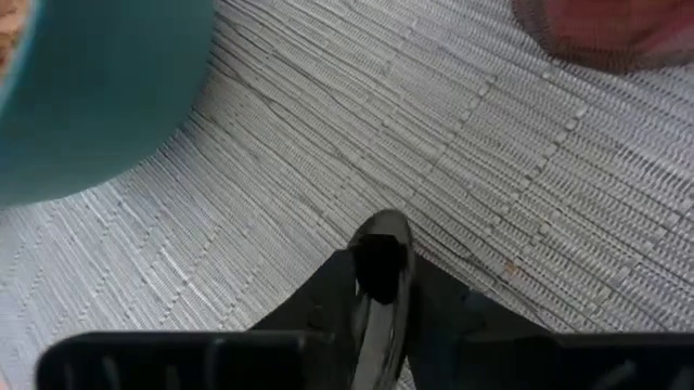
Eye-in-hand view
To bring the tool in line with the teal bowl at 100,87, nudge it left.
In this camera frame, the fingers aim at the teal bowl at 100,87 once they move up.
